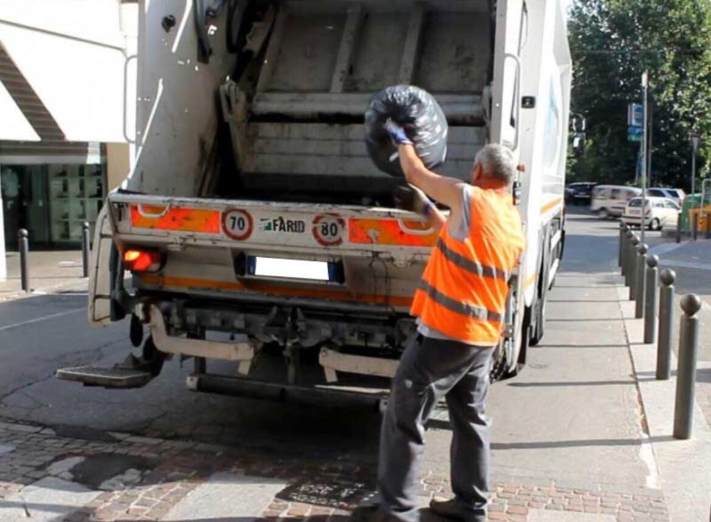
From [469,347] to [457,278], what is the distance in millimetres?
328

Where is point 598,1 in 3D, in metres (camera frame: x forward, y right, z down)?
(48.59, 13.51, -14.44)

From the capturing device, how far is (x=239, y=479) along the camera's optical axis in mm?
4930

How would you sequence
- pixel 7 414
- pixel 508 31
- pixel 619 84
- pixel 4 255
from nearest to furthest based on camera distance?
pixel 508 31 → pixel 7 414 → pixel 4 255 → pixel 619 84

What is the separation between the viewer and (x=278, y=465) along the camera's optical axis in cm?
520

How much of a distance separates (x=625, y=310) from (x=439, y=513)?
7.64m

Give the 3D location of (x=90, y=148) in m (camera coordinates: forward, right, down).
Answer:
(18.34, -5.56, -2.36)

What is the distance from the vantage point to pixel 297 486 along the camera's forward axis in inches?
191

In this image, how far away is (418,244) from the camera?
15.3 feet

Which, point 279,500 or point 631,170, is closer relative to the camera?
point 279,500

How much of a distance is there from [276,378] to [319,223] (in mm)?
1926

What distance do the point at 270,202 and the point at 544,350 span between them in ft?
15.1

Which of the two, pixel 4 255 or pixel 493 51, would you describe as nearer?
pixel 493 51

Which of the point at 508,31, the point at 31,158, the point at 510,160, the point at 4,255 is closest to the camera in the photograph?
the point at 510,160

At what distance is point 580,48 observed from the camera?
47.9 metres

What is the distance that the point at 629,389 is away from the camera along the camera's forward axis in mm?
7156

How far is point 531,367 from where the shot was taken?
798 centimetres

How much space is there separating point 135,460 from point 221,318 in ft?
3.24

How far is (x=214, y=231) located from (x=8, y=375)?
129 inches

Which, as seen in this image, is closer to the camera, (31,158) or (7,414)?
(7,414)

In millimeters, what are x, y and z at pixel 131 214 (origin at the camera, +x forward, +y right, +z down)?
(5199, -1333, -279)

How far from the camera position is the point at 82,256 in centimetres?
1616

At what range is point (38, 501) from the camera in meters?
4.56
